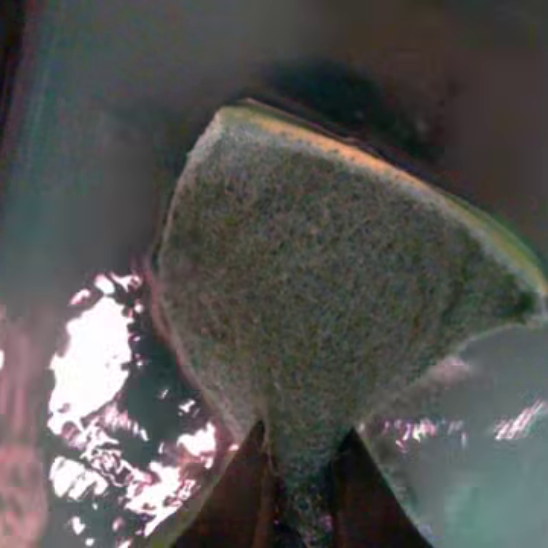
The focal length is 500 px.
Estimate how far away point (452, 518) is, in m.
0.111
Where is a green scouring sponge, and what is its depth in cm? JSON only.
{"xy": [329, 274], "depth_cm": 8.1}
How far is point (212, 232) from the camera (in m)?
0.083
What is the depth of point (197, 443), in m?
0.102
